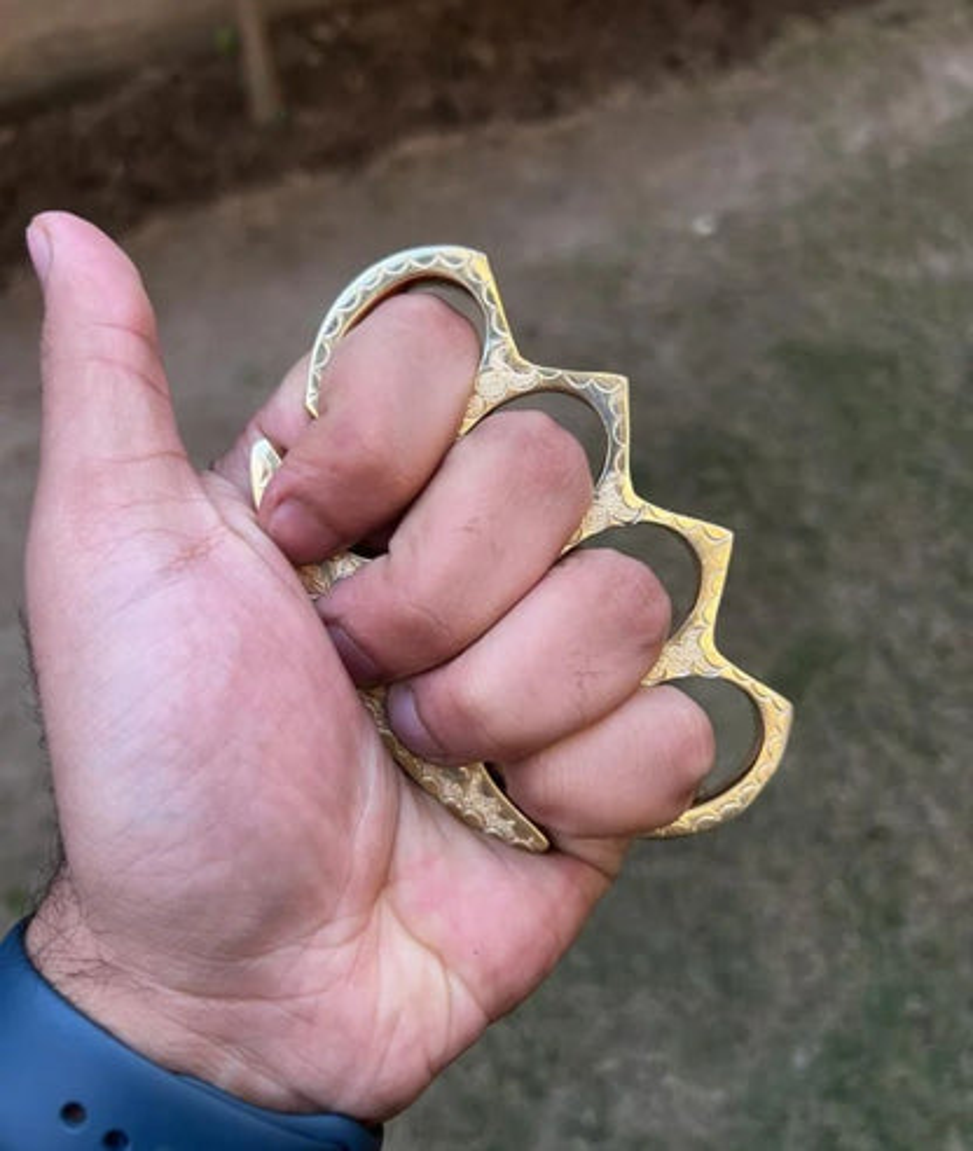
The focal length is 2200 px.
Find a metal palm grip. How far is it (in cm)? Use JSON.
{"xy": [597, 518], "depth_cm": 36.5}
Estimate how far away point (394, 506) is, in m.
0.357
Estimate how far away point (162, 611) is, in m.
0.352
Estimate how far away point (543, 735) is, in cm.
35.1
